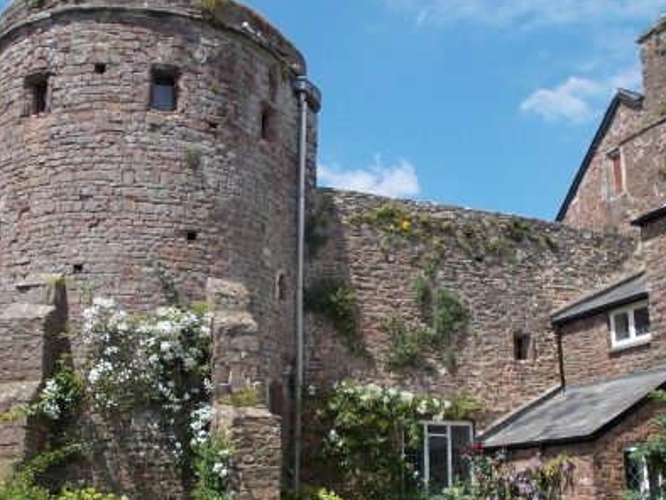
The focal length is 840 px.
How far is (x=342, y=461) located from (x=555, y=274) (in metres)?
7.82

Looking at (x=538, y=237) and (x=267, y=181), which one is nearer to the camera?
(x=267, y=181)

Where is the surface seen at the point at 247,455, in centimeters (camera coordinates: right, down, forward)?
(-130, 313, 1273)

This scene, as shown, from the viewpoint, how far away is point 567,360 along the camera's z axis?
19742mm

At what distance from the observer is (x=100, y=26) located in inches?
621

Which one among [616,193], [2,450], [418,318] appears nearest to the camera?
[2,450]

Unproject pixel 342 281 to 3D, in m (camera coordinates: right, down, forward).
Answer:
(0.21, 0.70, 18.81)

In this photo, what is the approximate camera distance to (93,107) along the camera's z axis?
15.4 meters

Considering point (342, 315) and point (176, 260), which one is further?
point (342, 315)

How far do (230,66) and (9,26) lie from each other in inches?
172

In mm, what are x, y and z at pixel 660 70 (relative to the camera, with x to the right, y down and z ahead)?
(8683, -4769, 22565)

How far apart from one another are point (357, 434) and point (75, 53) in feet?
30.1

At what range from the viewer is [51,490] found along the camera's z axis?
525 inches

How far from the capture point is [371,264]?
63.3 ft

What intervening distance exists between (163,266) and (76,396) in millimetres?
2638

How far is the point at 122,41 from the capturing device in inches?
618

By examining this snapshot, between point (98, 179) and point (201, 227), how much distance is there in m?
1.97

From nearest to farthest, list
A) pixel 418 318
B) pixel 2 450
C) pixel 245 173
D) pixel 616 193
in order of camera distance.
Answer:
pixel 2 450
pixel 245 173
pixel 418 318
pixel 616 193

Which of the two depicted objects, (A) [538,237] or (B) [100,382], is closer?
(B) [100,382]

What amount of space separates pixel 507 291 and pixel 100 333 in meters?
10.4

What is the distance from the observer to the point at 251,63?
16.8m

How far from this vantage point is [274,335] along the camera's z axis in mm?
16548

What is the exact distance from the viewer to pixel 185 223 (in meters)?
15.1
